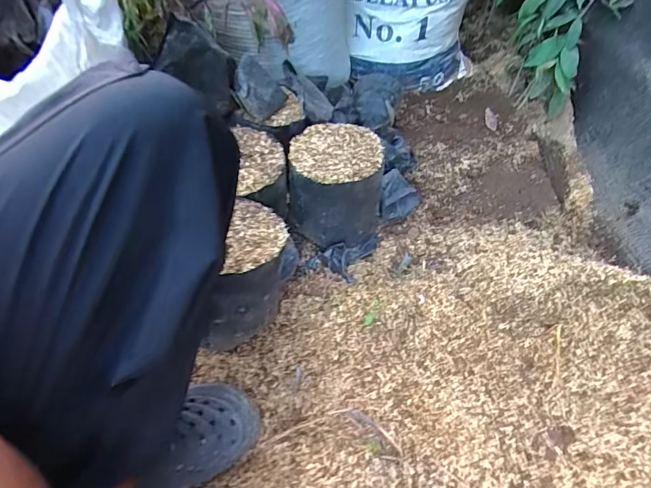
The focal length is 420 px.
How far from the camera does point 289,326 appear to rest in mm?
650

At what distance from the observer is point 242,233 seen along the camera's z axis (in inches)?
22.45

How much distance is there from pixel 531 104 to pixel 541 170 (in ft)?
0.864

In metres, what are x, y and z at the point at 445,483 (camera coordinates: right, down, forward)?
(0.156, 0.312, 0.549)

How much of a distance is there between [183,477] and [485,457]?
15.23 inches

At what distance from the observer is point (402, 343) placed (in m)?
0.633

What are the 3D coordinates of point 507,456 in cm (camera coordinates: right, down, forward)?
(24.9, 29.1, 57.5)

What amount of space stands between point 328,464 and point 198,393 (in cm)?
18.8

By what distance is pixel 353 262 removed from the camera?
0.726m

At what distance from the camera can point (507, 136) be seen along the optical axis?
1164 mm

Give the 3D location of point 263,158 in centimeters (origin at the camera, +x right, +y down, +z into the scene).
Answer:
(-10.0, -13.8, 67.4)

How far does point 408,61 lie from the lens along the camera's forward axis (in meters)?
1.200

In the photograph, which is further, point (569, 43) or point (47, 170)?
point (569, 43)

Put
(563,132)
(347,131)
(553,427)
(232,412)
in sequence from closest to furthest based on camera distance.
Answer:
(232,412) < (553,427) < (347,131) < (563,132)

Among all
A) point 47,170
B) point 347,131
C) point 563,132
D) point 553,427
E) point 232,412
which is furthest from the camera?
point 563,132

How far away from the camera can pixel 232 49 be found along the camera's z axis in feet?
3.055

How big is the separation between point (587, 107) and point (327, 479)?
1.142 m

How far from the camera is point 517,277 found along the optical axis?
649 millimetres

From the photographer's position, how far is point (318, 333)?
2.051ft

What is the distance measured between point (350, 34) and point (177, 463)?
1.060m

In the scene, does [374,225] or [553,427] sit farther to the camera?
[374,225]

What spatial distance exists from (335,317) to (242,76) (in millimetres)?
439

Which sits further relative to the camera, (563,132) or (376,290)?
(563,132)
